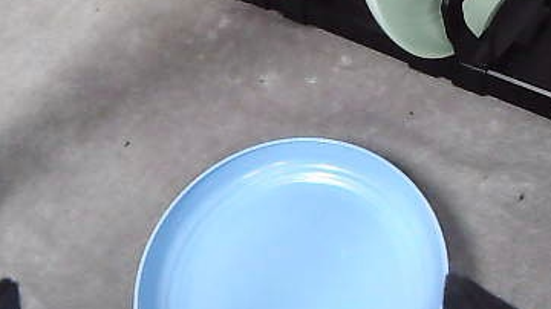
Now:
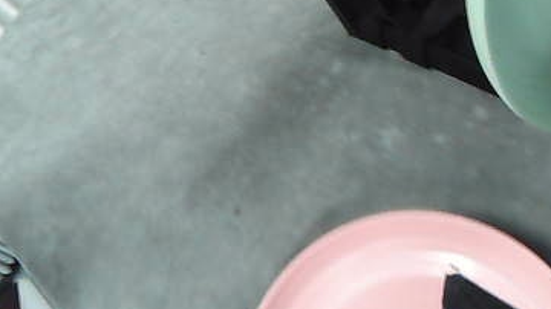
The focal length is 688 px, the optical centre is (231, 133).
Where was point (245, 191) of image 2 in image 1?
[136, 126]
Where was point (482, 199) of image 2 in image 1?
[345, 126]
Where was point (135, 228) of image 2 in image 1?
[24, 161]
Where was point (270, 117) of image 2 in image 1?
[161, 63]
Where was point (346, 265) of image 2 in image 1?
[230, 176]
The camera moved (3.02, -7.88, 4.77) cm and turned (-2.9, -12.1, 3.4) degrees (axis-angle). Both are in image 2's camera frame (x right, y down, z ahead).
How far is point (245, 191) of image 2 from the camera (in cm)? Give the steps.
Match in image 1: (136, 126)
Lens distortion: small
Corrected for the turn = (136, 126) rotated by (2.9, 12.1, -3.4) degrees = (281, 92)
Parallax in y = 92 - 191 = -99 px
Pixels from centre = 92 - 133 = -41 px
Depth = (focal length * move down - pixels from centre * move ahead) / parallax = (688 * (-7.88) - (-41) * 4.77) / (-99) = (-5421.44 - (-195.57)) / (-99) = -5225.87 / (-99) = 52.8 cm
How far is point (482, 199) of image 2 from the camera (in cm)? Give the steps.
Match in image 1: (345, 126)
Lens distortion: small
Corrected for the turn = (345, 126) rotated by (2.9, 12.1, -3.4) degrees = (501, 78)
Parallax in y = 78 - 199 = -121 px
Pixels from centre = 78 - 133 = -55 px
Depth = (focal length * move down - pixels from centre * move ahead) / parallax = (688 * (-7.88) - (-55) * 4.77) / (-121) = (-5421.44 - (-262.35)) / (-121) = -5159.09 / (-121) = 42.6 cm
